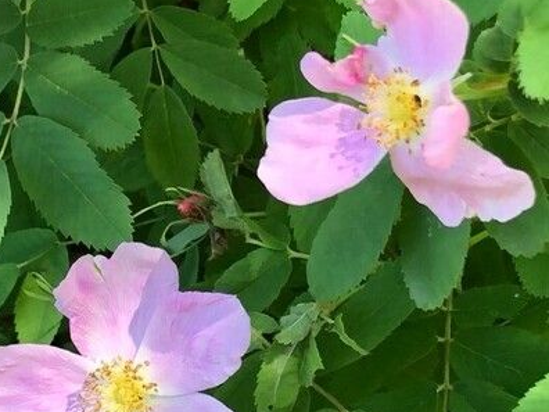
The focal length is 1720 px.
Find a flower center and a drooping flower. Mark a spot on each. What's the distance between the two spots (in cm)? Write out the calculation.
Flower center: at (394, 108), depth: about 27.3 cm
Drooping flower: at (126, 408), depth: about 30.6 cm
Gap across the image: about 6.6 cm
Depth gap = 30.6 - 27.3 = 3.3 cm
Distance = sqrt(gap across the image^2 + depth gap^2) = sqrt(6.6^2 + 3.3^2) = 7.4 cm
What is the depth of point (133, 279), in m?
0.300
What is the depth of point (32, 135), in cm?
32.5
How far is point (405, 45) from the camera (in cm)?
26.8
